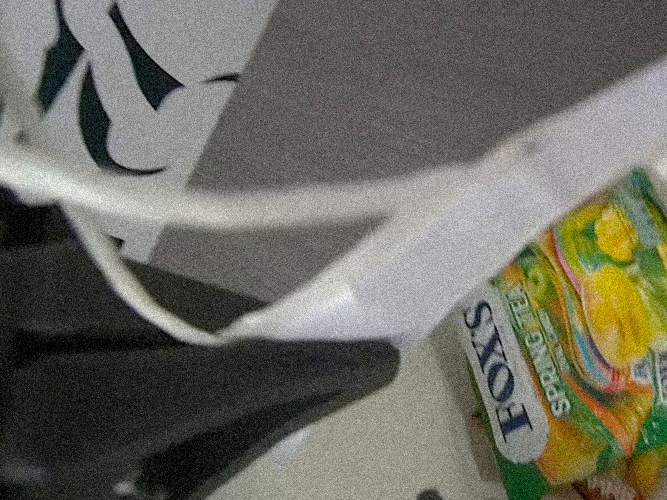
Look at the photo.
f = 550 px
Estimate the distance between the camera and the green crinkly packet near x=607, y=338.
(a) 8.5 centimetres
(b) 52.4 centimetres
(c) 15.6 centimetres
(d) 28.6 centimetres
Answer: (d)
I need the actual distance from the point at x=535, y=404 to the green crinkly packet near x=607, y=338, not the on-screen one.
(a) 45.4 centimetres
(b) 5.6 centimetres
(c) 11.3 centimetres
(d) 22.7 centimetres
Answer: (b)
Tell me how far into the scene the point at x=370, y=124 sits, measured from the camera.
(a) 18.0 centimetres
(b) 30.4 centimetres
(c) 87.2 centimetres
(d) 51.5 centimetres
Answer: (d)
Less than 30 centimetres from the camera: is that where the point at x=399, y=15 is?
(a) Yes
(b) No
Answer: (b)
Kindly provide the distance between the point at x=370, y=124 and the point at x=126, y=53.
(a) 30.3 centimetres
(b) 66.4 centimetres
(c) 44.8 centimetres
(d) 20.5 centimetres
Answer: (a)
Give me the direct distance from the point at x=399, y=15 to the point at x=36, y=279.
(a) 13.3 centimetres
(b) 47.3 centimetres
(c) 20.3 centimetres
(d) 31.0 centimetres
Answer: (b)
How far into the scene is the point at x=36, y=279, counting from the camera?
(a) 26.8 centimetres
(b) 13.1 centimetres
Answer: (b)
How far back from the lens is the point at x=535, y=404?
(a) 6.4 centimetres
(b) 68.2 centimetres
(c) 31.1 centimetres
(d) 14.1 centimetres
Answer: (c)
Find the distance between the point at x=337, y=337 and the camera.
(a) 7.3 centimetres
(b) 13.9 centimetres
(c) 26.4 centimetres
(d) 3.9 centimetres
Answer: (b)
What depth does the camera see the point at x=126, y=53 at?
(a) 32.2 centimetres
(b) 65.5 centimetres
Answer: (b)
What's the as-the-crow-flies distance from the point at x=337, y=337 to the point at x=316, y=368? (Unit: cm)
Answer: 0.8 centimetres.
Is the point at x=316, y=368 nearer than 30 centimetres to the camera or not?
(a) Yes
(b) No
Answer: (a)
